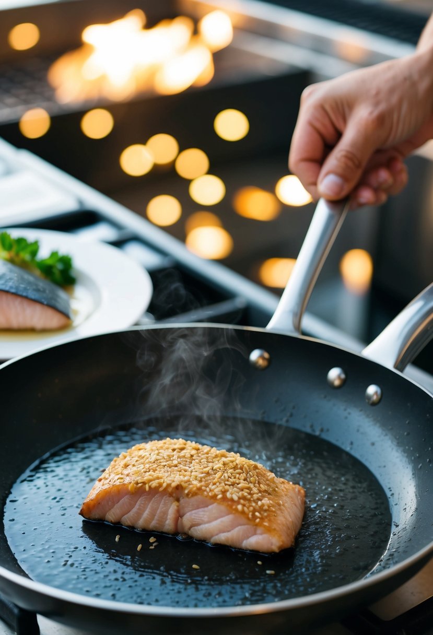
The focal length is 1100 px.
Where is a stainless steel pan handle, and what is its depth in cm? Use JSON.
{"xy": [308, 266], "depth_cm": 72.4}
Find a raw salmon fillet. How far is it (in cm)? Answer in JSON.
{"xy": [197, 496], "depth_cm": 62.5}
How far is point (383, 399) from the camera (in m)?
0.697
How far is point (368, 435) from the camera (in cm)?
69.4
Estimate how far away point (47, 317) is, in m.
0.768
